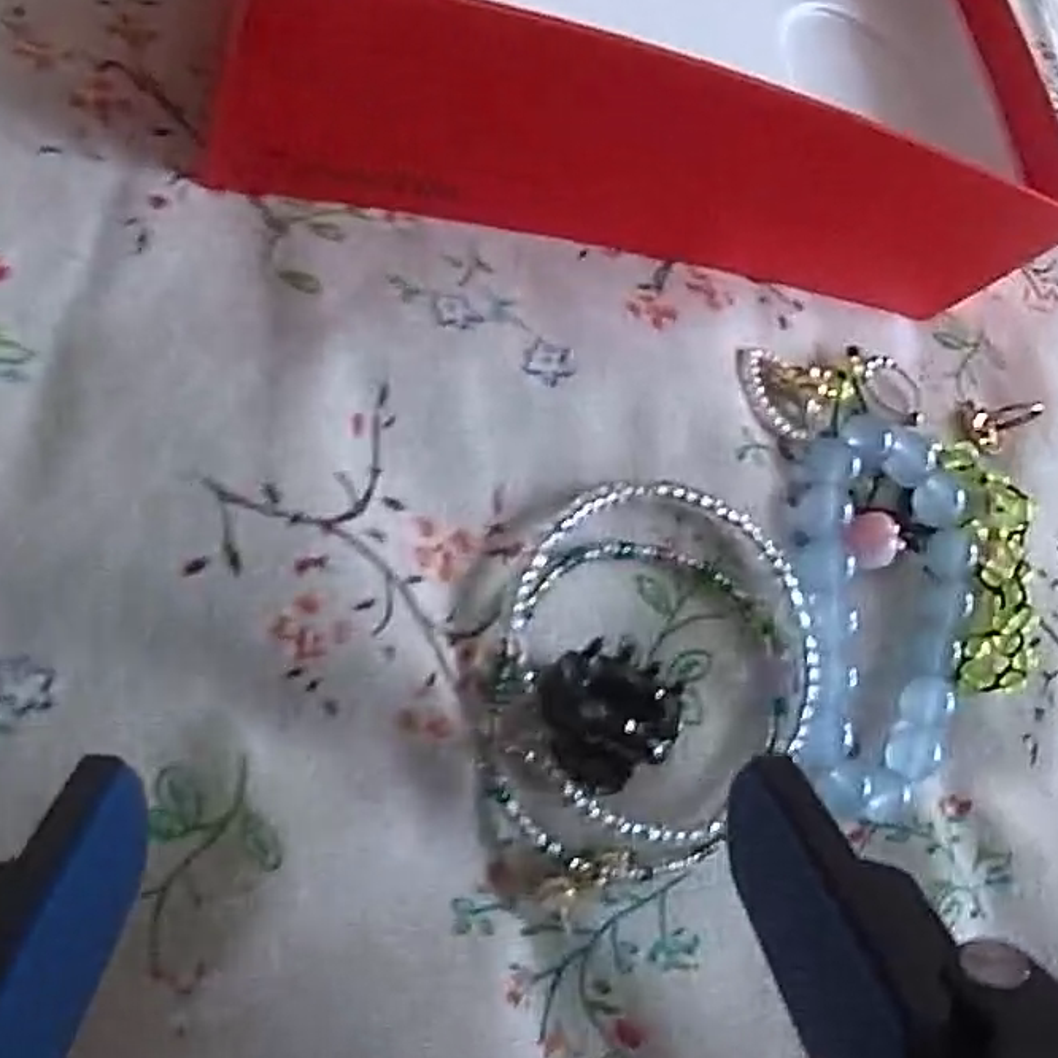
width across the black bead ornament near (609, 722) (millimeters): 23
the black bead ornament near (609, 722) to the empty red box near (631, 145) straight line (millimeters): 97
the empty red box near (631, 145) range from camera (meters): 0.16
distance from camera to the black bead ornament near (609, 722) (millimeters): 156
